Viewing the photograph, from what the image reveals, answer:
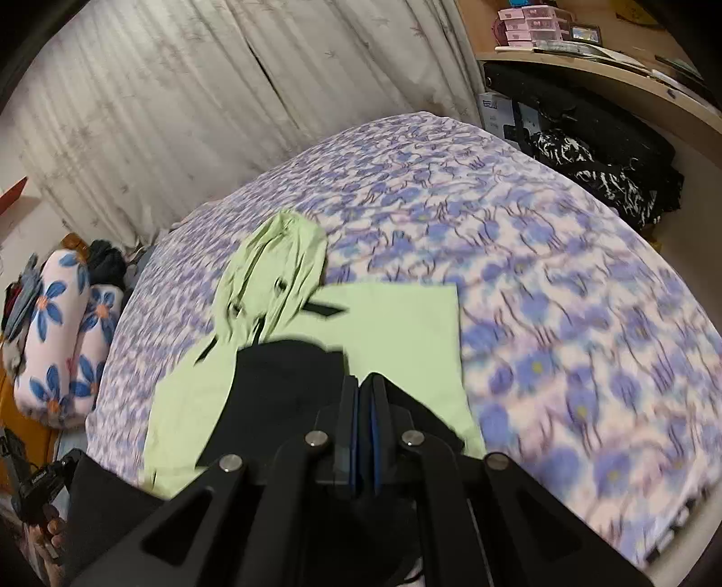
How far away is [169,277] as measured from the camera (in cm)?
77.3

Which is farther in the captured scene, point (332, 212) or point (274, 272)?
point (332, 212)

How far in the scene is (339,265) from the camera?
488 mm

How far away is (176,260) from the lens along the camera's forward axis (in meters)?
0.845

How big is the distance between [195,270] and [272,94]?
87.7cm

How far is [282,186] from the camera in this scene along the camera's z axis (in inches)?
33.63

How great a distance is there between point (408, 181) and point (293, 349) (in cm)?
45.7

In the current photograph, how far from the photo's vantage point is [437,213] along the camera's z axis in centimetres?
48.0

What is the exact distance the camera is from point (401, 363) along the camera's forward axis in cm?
31.5

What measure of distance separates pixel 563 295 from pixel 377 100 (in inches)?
48.10

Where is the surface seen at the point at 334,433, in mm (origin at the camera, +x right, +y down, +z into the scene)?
(-9, 40, 84)

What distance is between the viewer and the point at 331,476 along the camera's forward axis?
0.066 metres

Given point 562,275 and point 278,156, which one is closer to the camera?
point 562,275

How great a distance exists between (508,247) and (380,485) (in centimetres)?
40.3

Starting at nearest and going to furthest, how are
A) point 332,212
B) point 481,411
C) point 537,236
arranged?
point 481,411 < point 537,236 < point 332,212

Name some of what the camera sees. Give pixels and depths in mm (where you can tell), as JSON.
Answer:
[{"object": "hoodie", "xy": [397, 325], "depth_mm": 353}, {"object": "dark patterned cloth", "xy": [600, 176]}]

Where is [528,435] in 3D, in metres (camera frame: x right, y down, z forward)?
(0.162, 0.120, 0.214)

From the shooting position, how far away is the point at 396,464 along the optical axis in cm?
7.1
